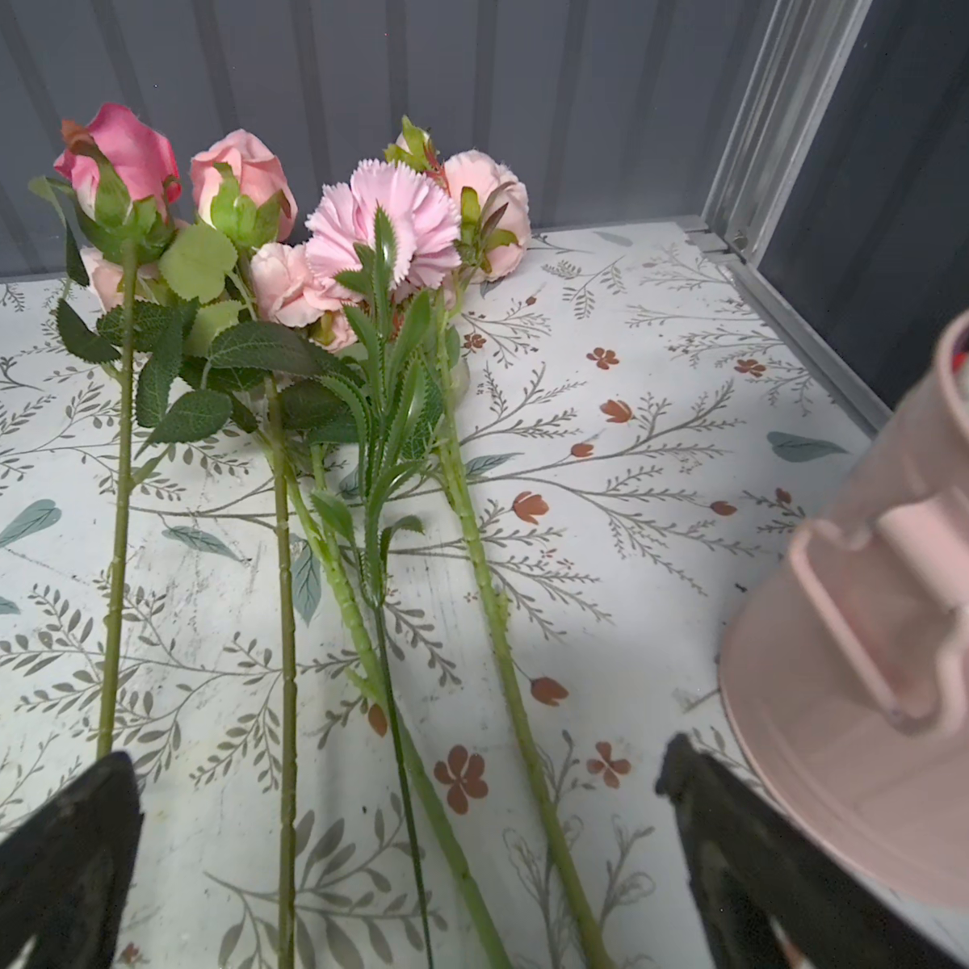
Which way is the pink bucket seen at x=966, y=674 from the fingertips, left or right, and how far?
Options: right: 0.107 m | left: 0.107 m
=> right: 0.107 m
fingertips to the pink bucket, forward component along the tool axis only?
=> 0.017 m.
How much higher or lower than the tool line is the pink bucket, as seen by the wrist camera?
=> Up: 0.008 m.
